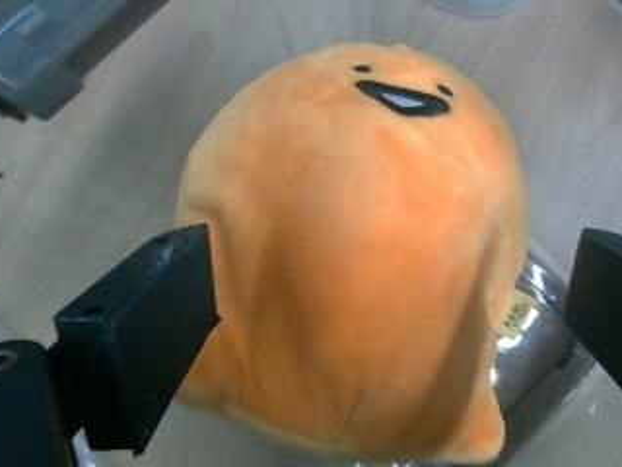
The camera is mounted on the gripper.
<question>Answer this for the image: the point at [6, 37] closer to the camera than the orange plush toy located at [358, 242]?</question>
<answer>no</answer>
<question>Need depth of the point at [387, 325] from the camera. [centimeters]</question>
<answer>10.7 centimeters</answer>
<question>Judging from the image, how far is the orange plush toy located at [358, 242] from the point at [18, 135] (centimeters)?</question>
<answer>23.9 centimeters</answer>
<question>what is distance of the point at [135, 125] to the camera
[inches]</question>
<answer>9.7 inches</answer>
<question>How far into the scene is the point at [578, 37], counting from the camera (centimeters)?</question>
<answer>21.7 centimeters</answer>
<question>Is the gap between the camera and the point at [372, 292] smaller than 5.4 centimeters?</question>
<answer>no</answer>
